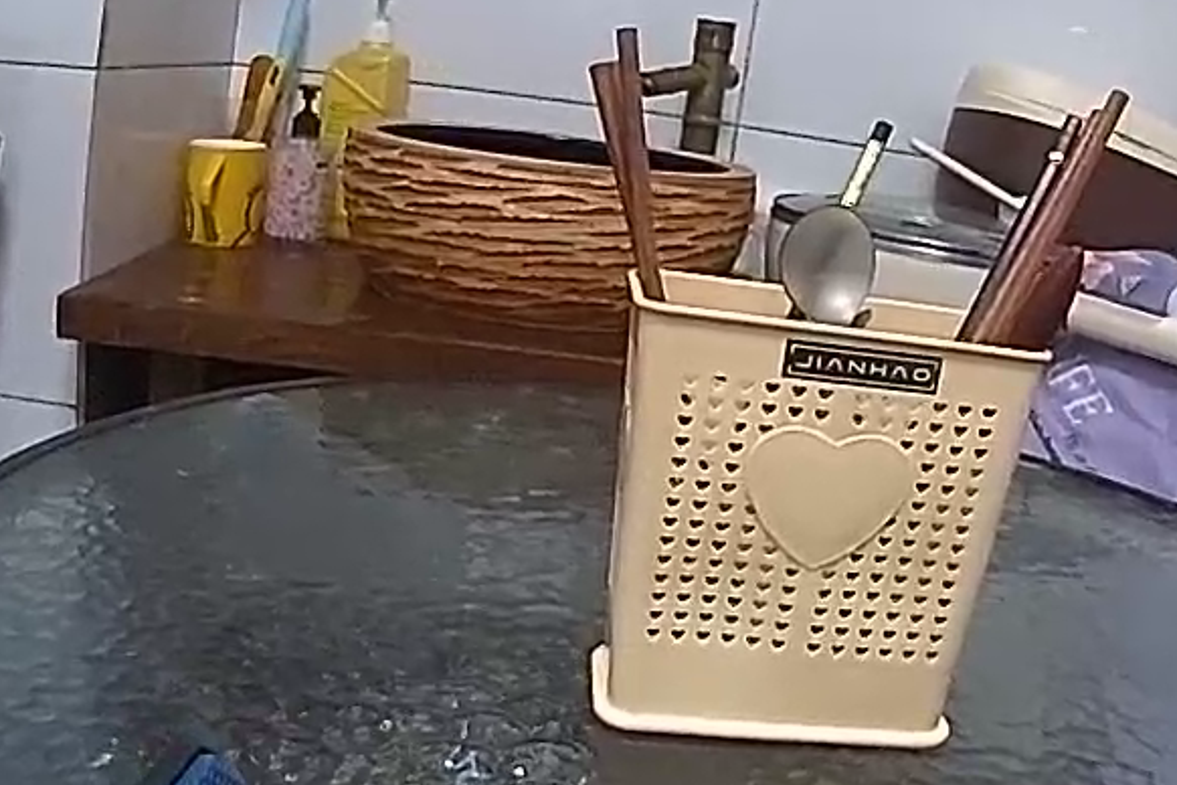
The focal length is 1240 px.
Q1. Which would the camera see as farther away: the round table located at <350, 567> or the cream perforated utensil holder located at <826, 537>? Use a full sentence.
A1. Comparing the cream perforated utensil holder located at <826, 537> and the round table located at <350, 567>, the more distant object is the round table.

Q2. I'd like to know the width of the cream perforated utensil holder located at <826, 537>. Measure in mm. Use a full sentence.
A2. To fit around the cream perforated utensil holder located at <826, 537>, the fingers should spread 135 mm.

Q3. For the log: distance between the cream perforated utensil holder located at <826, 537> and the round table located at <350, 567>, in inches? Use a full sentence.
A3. The actual distance between the cream perforated utensil holder located at <826, 537> and the round table located at <350, 567> is close to 9.2 in.

